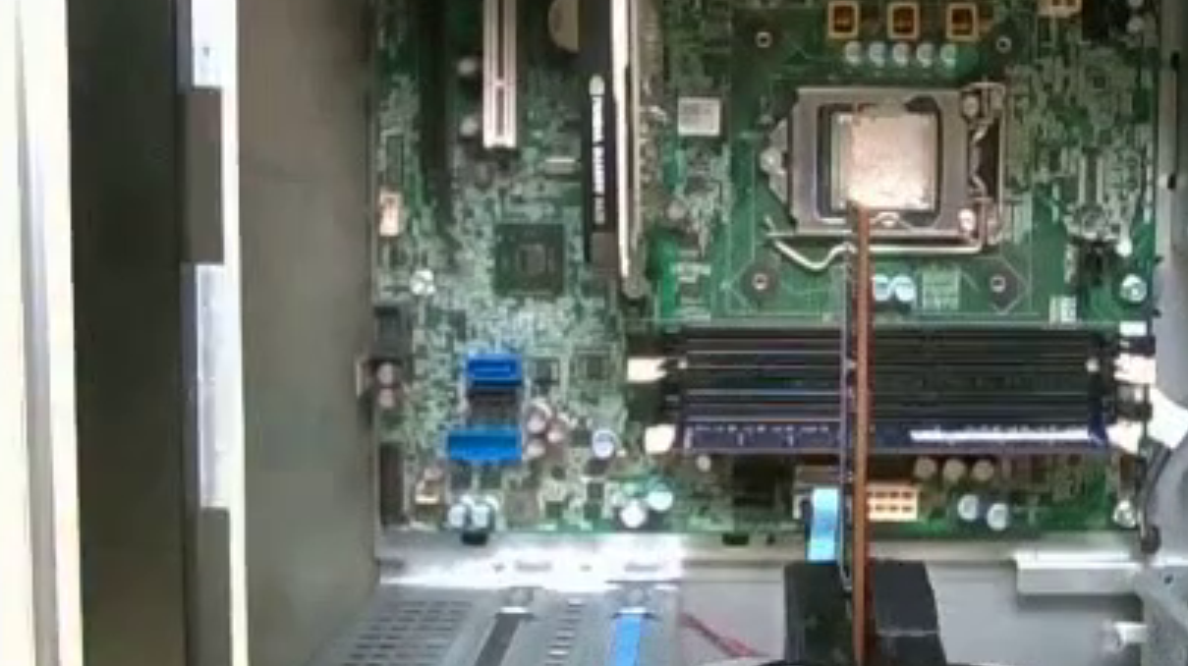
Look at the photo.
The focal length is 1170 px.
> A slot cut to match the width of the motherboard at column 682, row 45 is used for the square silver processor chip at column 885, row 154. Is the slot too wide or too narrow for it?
Too wide.
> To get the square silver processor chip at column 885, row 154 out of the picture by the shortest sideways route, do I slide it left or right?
Right.
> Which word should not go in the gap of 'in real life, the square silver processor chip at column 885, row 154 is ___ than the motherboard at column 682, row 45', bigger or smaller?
Bigger.
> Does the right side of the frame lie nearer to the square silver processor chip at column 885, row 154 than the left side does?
Yes.
